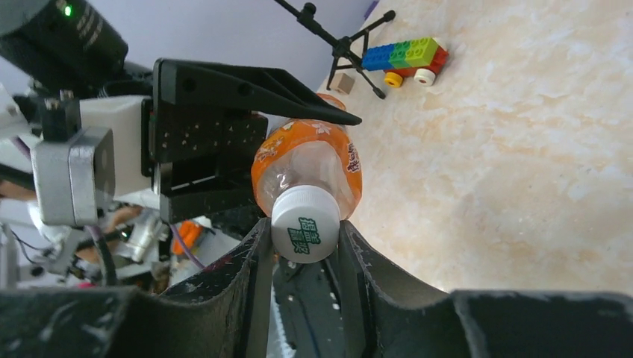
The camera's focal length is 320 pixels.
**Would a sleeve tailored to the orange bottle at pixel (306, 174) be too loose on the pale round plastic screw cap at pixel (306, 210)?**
yes

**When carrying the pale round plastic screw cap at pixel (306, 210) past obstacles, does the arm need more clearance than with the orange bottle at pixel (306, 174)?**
no

